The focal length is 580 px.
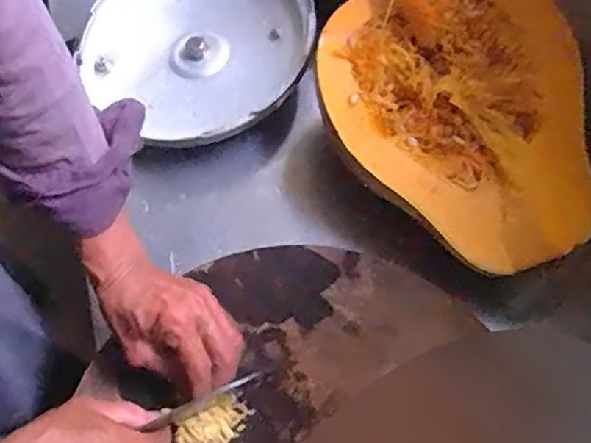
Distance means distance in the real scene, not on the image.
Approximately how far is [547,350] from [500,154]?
0.169 meters

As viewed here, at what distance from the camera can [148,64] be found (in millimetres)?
685

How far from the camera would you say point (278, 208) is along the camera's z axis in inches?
23.93

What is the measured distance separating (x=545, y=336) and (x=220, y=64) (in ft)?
1.431

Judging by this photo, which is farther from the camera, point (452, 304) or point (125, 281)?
point (452, 304)

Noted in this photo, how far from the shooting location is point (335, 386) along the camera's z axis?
519mm

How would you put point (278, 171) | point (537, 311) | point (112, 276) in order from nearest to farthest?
point (112, 276), point (537, 311), point (278, 171)

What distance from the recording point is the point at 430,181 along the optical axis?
540 mm

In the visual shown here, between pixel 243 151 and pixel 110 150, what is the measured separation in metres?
0.206

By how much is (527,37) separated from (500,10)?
3.4cm

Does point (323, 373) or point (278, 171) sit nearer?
point (323, 373)

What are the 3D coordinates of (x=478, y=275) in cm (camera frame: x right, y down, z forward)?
(15.7, 4.5, 53.5)

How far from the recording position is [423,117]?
0.561 metres

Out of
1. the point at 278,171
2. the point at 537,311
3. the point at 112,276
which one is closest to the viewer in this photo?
the point at 112,276

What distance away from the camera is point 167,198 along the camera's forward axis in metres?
0.622

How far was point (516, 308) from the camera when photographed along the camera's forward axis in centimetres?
52.1

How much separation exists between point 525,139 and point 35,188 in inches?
16.42

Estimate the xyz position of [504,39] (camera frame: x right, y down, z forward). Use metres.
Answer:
(0.189, -0.168, 0.541)

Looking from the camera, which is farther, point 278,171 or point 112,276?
point 278,171

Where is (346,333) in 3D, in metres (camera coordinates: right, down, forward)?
(0.043, 0.099, 0.539)

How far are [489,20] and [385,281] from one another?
25.9cm

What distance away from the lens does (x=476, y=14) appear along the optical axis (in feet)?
1.794

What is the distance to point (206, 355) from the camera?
18.22 inches
